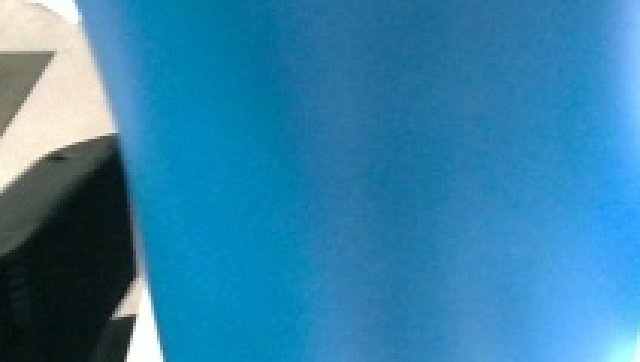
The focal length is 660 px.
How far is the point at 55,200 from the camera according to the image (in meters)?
0.073

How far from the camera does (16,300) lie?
0.064 metres

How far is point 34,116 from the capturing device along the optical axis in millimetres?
1456

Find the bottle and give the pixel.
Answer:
(387, 119)

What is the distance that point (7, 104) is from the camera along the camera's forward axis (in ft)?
4.932

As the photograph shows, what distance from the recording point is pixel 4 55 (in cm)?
165.8

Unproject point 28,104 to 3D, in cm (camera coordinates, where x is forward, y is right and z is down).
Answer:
(149.7, -66.4, -17.7)

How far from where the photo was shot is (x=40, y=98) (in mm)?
1506

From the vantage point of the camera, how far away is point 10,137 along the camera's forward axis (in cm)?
140.8

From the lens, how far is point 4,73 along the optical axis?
1.596 m
